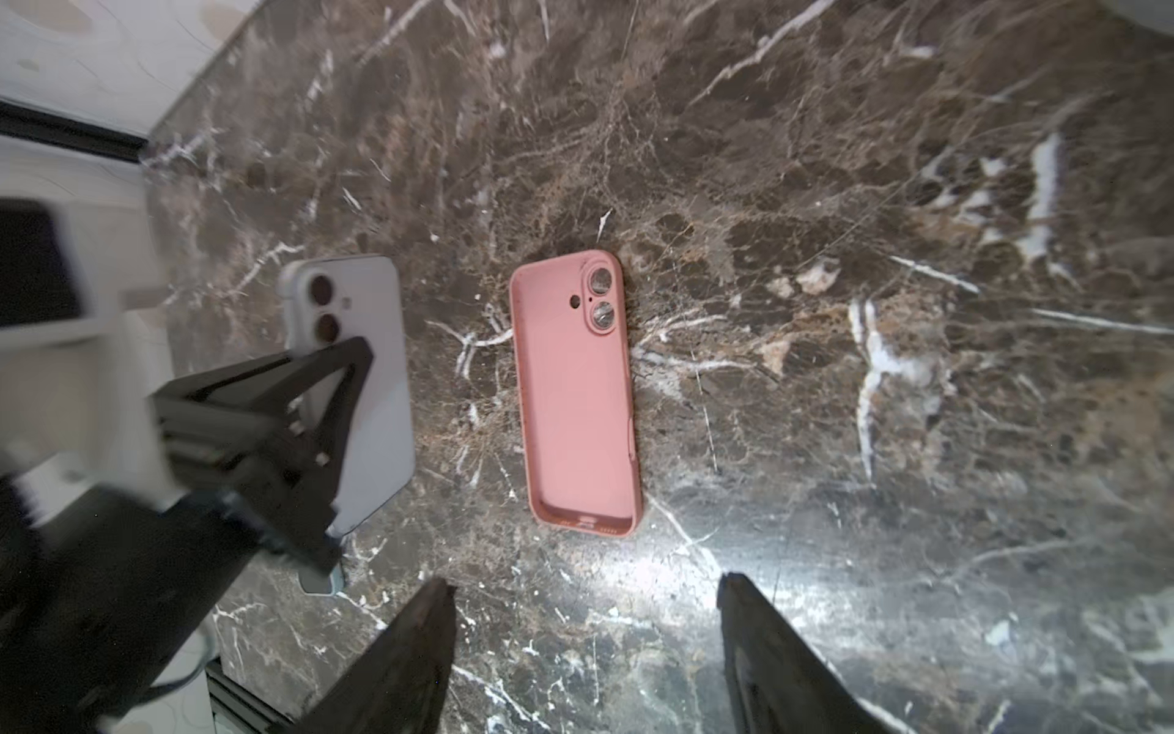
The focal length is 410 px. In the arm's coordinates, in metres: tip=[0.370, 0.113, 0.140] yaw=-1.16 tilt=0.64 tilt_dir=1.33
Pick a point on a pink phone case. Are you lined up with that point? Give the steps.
Pink phone case: pixel (572, 355)
Where the gripper would land if lowered straight down: (718, 452)
Gap right in the picture: about -0.085 m
Gap up in the picture: about 0.043 m
Picture right, in the arm's axes = (cos(yaw), sin(yaw)) = (cos(-1.16), sin(-1.16)) = (0.399, -0.917)
Picture up, in the arm's axes = (-sin(yaw), cos(yaw)) = (0.917, 0.399)
Move = gap right * picture right + gap up * picture up = -0.085 * (0.399, -0.917) + 0.043 * (0.917, 0.399) = (0.006, 0.095) m
New position = tip + move = (0.370, 0.113) + (0.006, 0.095) = (0.376, 0.208) m
Length of the move = sqrt(0.006^2 + 0.095^2) = 0.095 m
Lined up (within 0.02 m)? 0.095 >= 0.02, so no
